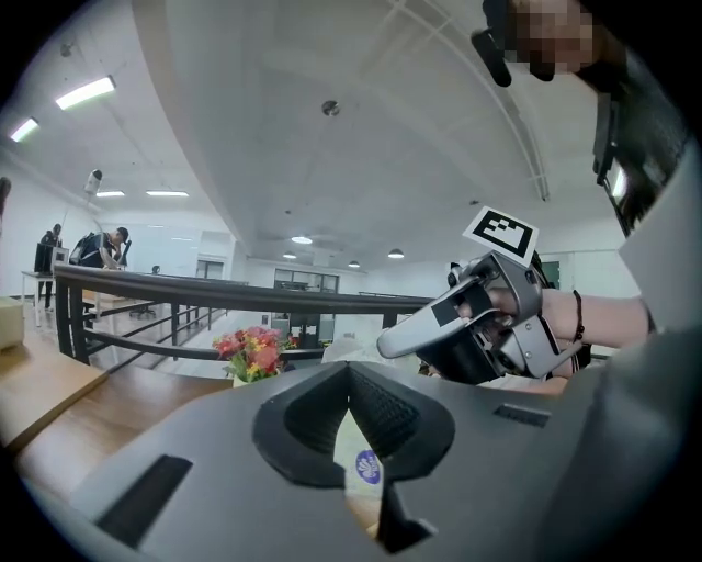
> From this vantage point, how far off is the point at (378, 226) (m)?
~4.53 meters
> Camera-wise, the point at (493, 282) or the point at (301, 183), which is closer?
the point at (493, 282)
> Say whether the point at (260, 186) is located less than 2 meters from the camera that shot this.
no
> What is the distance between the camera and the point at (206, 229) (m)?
~3.45 meters
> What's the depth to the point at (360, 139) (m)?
~2.13 meters
